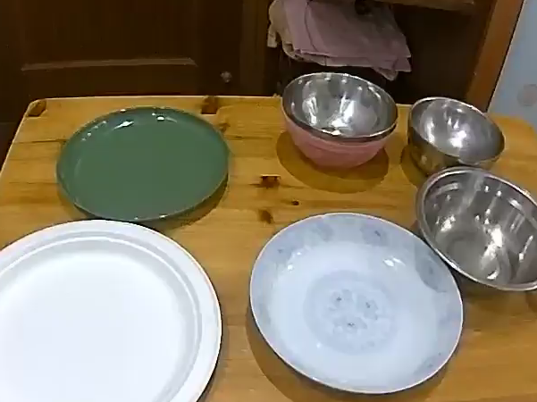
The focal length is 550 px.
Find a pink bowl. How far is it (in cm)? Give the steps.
Pixel: (331, 153)
Endpoints: (290, 137), (376, 154)
Apparent size = √((376 - 290)² + (154 - 137)²) = 88 px
Real size ≈ 8.7 cm
Depth = focal length × real size / apparent size = 550 × 8.7 / 88 = 54.4 cm
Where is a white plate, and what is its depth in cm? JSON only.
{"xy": [82, 339], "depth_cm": 43.9}
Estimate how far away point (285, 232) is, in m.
0.47
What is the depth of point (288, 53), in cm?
115.0
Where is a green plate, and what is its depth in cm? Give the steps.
Pixel: (137, 165)
Endpoints: (57, 164), (227, 164)
Apparent size = 227 - 57 = 170 px
Real size ≈ 17.6 cm
Depth = focal length × real size / apparent size = 550 × 17.6 / 170 = 56.9 cm
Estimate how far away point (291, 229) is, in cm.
47.1
